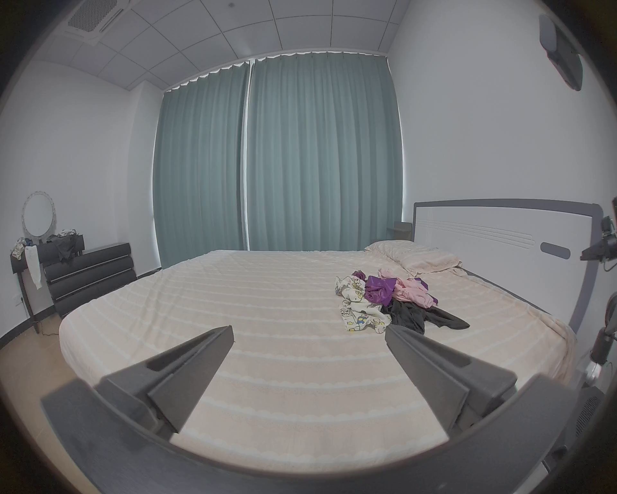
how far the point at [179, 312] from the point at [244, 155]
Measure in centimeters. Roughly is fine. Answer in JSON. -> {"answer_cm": 175}
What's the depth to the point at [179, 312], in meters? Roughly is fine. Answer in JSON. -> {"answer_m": 0.52}
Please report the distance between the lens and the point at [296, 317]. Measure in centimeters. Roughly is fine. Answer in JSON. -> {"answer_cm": 55}
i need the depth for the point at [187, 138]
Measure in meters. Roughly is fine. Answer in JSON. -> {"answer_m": 1.67}
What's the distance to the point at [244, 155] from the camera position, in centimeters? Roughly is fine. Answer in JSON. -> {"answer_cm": 168}
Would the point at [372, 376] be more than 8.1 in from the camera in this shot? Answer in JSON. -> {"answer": true}
